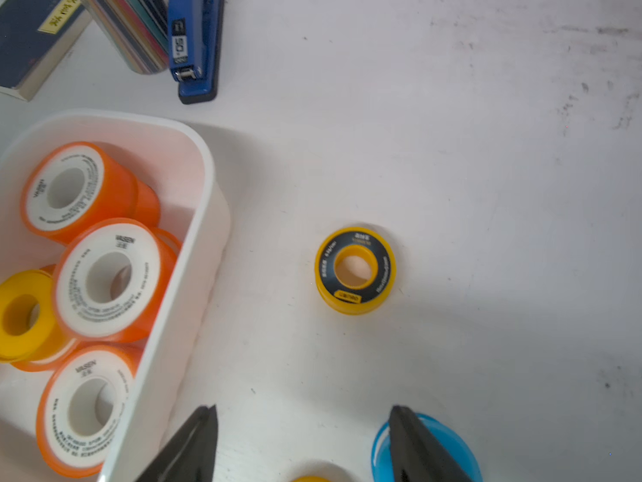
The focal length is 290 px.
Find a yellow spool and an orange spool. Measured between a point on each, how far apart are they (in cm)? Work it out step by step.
Yellow spool: pixel (14, 338), depth ~ 18.4 cm
Orange spool: pixel (114, 268), depth ~ 18.5 cm
Difference across the image ~ 7.6 cm
Depth difference = 18.5 - 18.4 = 0.1 cm
Straight-line distance = sqrt(difference across the image**2 + depth difference**2) = sqrt(7.6**2 + 0.1**2) = 7.6 cm
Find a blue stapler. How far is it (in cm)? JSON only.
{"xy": [189, 40], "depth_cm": 25.5}
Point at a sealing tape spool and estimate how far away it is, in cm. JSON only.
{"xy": [80, 189], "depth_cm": 21.0}
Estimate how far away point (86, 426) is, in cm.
18.9
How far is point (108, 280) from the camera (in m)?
0.182
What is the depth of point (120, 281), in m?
0.186
